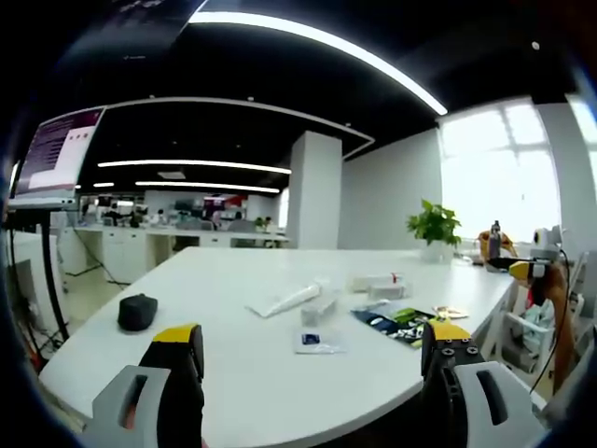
The image puts the spot at column 417, row 147 at a depth of 2.41 meters.
The image puts the spot at column 356, row 228 at a depth of 3.60 meters.
The image puts the spot at column 381, row 172 at a depth of 3.08 meters.
